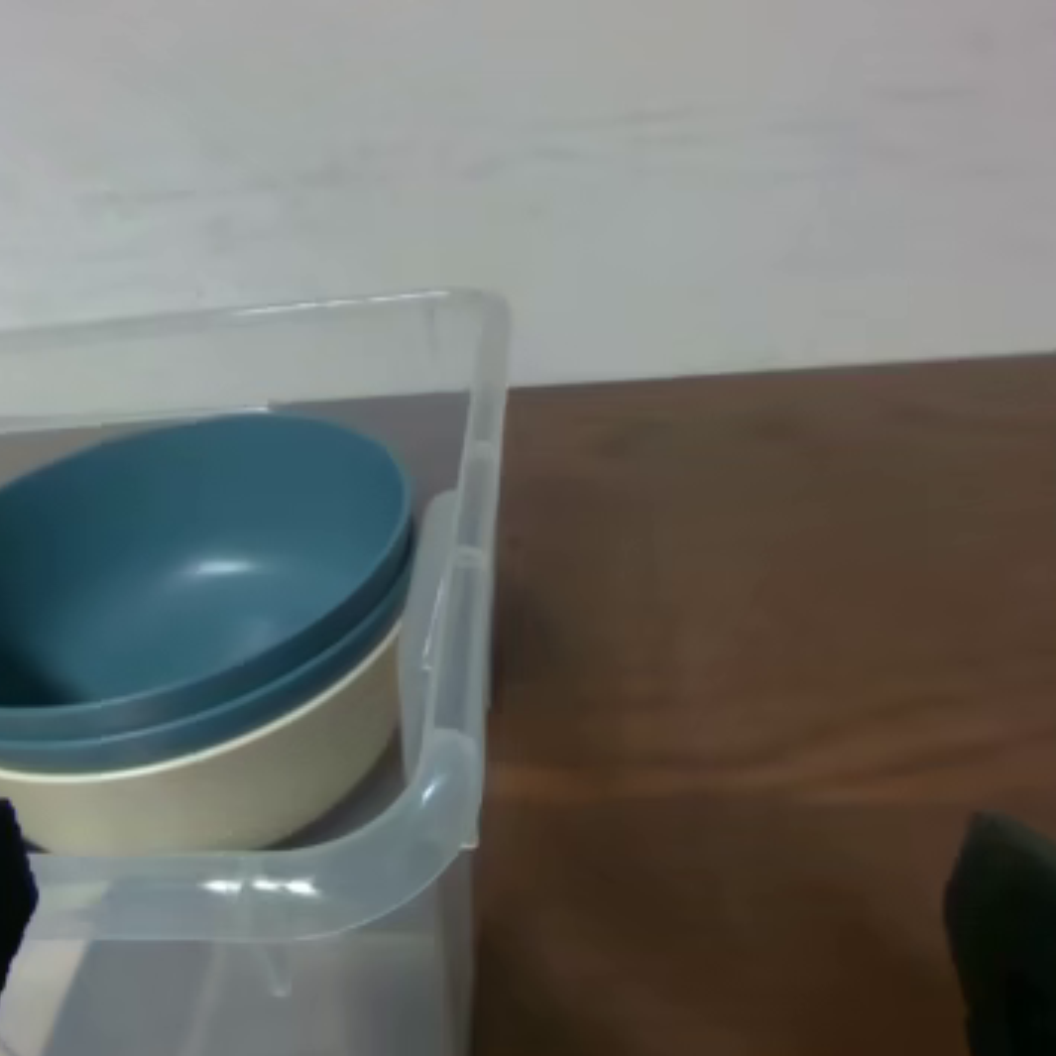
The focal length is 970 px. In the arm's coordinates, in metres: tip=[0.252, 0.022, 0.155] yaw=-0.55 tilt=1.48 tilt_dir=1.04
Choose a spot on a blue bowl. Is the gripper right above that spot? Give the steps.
Blue bowl: at (162, 569)
Where the gripper would land: below the image
Offset right in the image ≈ -0.138 m
Offset up in the image ≈ 0.248 m
Image right, in the arm's axes = (cos(yaw), sin(yaw)) = (cos(-0.55), sin(-0.55)) = (0.853, -0.523)
Image up, in the arm's axes = (-sin(yaw), cos(yaw)) = (0.523, 0.853)
Move = offset right × image right + offset up × image up = -0.138 × (0.853, -0.523) + 0.248 × (0.523, 0.853) = (0.012, 0.284) m
New position = tip + move = (0.252, 0.022) + (0.012, 0.284) = (0.264, 0.306) m
Length of the move = √(0.012² + 0.284²) = 0.284 m
Lined up (within 0.02 m)? 0.284 ≥ 0.02, so no
